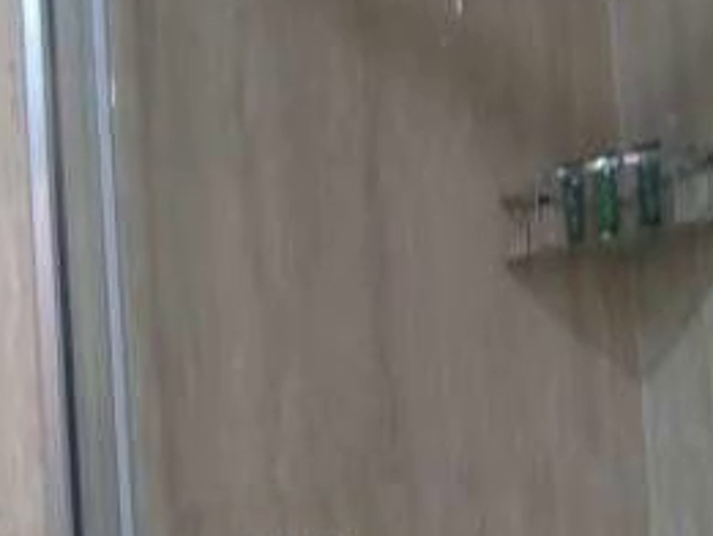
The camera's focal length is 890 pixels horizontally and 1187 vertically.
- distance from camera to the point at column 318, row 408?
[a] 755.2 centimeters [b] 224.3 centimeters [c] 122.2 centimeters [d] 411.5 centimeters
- c
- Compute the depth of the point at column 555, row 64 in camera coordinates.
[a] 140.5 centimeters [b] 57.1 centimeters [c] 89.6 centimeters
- a
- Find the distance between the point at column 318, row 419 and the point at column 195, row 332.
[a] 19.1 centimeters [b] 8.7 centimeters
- a
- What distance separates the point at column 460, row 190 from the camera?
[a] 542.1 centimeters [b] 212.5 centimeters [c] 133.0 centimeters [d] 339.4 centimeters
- c
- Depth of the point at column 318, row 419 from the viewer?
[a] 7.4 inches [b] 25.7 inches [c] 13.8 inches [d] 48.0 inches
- d
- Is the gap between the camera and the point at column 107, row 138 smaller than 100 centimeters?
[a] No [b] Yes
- b
